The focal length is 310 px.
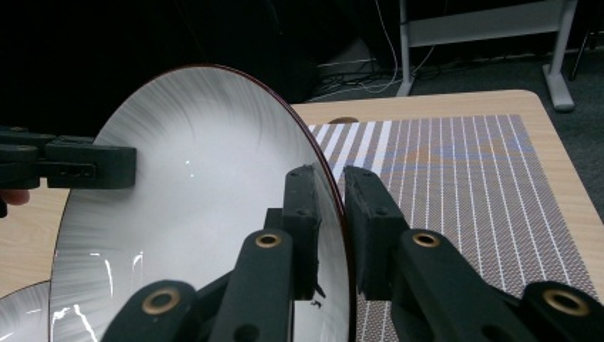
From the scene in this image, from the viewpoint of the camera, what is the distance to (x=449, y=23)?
1.711 m

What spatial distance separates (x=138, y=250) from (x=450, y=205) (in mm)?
255

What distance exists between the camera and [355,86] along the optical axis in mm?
2153

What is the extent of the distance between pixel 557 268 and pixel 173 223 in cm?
25.8

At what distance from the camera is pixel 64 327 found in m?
0.160

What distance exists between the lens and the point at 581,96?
4.887 ft

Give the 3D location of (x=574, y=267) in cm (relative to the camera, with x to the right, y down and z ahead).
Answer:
(19.1, 6.6, 21.4)

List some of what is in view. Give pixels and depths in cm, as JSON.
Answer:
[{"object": "plate", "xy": [207, 185], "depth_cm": 16.2}]

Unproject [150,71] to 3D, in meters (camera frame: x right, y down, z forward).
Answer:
(-0.756, -0.502, 1.545)

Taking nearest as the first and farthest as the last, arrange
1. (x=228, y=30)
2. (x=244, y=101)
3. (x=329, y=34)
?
(x=244, y=101) < (x=228, y=30) < (x=329, y=34)

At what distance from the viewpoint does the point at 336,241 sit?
0.093 m

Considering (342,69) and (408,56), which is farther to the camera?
(342,69)

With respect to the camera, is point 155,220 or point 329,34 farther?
point 329,34

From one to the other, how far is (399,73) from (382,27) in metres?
0.313

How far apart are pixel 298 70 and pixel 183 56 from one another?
734 mm

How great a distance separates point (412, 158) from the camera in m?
0.352

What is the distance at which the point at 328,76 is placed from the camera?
237.1cm

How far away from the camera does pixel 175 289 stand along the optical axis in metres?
0.059
